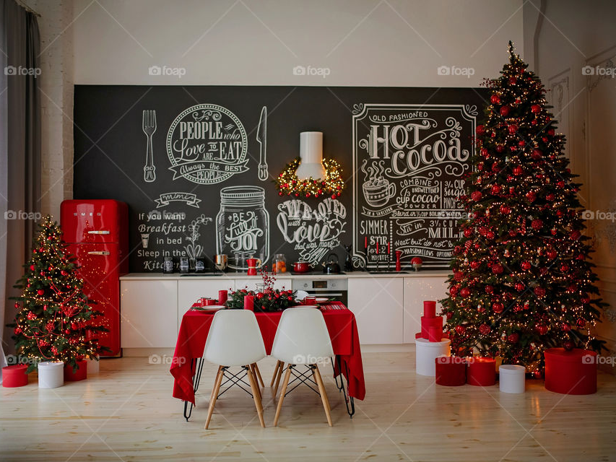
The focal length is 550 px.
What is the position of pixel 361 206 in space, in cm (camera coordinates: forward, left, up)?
(658, -64, 30)

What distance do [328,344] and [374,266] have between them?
2.79 metres

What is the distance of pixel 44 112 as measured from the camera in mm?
5930

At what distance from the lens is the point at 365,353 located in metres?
6.10

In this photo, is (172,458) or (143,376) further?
(143,376)

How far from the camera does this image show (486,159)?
5.06 m

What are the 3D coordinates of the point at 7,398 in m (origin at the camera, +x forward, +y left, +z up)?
(4.41, 2.44, -1.36)

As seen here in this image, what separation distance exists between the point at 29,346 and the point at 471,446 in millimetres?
3742

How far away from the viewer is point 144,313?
5874mm

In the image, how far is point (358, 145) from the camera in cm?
659

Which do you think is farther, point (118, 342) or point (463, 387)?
point (118, 342)

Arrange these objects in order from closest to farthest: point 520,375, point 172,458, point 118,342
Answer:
1. point 172,458
2. point 520,375
3. point 118,342

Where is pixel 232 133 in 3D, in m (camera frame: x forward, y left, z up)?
(6.47, 0.90, 1.16)

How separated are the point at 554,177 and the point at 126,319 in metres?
4.47

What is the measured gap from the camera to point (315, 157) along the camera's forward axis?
20.6 ft

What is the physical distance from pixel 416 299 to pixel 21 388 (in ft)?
13.0

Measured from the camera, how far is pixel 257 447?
3.45m

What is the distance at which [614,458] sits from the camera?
331 centimetres

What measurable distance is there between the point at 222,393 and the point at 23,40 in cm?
401

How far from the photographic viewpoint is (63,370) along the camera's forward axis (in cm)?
481

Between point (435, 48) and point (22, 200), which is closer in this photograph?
point (22, 200)

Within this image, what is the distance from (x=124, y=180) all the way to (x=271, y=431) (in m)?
3.80

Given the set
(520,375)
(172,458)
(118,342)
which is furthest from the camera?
(118,342)
